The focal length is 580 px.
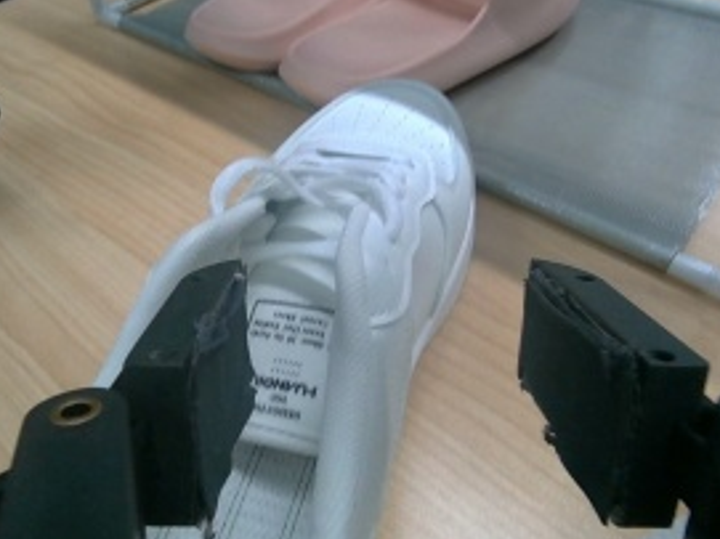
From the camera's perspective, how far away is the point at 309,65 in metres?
0.337

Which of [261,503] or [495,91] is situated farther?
[495,91]

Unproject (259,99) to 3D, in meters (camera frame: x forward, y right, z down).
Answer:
(0.374, -0.066, -0.111)

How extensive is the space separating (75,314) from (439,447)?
17.4 centimetres

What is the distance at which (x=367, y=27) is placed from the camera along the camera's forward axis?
1.184 feet

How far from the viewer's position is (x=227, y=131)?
352 mm

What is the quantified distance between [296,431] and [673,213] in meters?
0.218

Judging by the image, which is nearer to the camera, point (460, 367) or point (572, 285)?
point (572, 285)

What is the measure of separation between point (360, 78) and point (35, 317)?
0.209 meters

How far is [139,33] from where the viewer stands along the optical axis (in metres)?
0.435

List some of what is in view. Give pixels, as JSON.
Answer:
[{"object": "white lace-up sneaker", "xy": [373, 192]}]

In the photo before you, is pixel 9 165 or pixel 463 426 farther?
pixel 9 165

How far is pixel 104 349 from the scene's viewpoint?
0.250 meters

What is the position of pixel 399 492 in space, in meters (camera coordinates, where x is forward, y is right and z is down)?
(0.205, 0.014, 0.079)

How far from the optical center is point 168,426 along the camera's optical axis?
6.8cm

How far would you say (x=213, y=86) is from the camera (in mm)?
387

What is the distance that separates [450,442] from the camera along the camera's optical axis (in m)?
0.217

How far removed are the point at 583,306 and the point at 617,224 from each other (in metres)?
0.218
